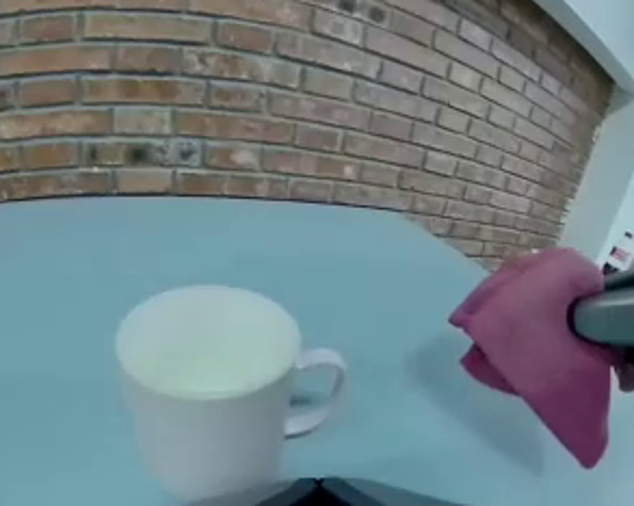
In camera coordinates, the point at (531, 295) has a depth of 17.4 cm.
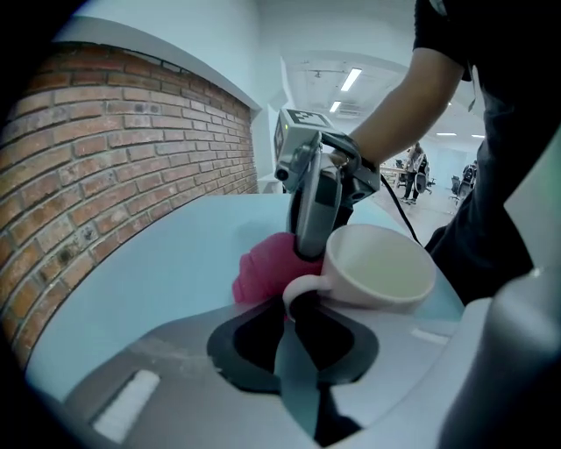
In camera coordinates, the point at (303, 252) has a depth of 10.3 cm.
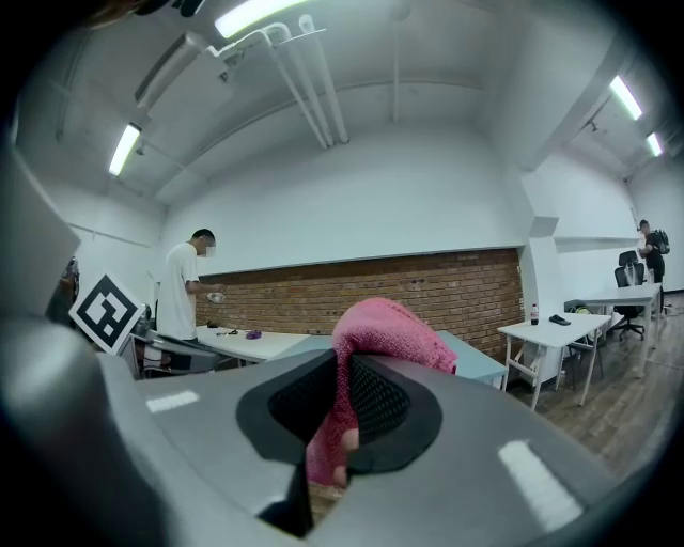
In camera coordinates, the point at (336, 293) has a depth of 142.3 cm.
